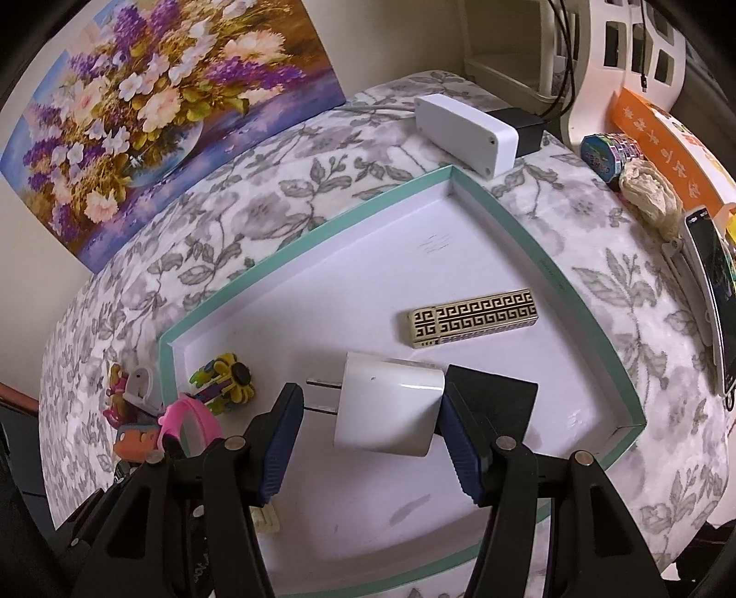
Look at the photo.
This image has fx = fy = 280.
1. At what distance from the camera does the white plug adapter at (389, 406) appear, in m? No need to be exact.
I'd estimate 0.11 m.
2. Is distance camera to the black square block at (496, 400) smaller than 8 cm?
No
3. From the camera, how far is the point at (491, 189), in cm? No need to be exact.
I'd estimate 21 cm.
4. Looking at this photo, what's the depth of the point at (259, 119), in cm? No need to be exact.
31 cm or so.
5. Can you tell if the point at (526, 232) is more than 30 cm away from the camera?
No
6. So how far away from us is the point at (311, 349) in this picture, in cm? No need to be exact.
Its depth is about 19 cm.
